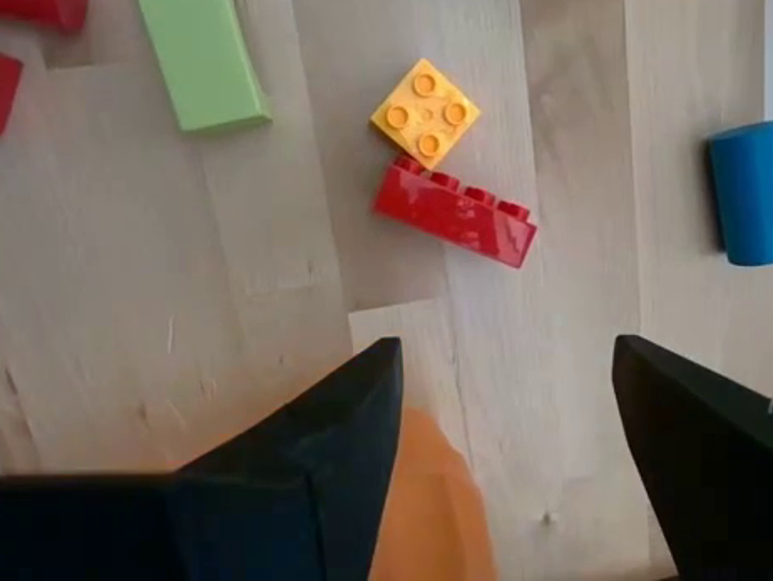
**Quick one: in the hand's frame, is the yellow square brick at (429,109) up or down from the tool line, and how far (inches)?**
up by 1.7

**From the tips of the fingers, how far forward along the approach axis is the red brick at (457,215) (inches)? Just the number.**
4.5

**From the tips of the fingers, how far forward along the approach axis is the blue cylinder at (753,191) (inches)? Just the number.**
5.7

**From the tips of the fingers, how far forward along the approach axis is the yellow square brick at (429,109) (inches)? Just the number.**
5.0

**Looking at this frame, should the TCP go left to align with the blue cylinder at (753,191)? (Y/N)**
N

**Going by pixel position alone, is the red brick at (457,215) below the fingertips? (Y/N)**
N

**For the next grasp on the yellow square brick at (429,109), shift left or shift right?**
left

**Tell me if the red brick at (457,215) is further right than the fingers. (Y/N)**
N

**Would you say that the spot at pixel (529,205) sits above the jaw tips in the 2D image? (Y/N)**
Y

